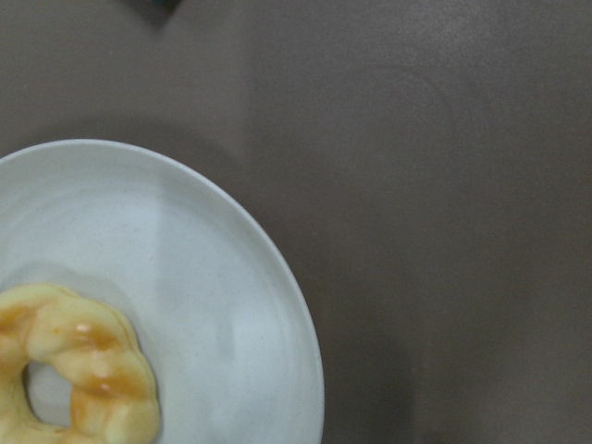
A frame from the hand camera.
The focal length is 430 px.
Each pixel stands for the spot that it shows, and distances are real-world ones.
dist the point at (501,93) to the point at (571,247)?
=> approx. 69 millimeters
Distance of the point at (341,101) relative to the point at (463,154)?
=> approx. 56 millimeters
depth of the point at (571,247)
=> approx. 175 millimeters
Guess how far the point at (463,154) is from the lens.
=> approx. 179 millimeters
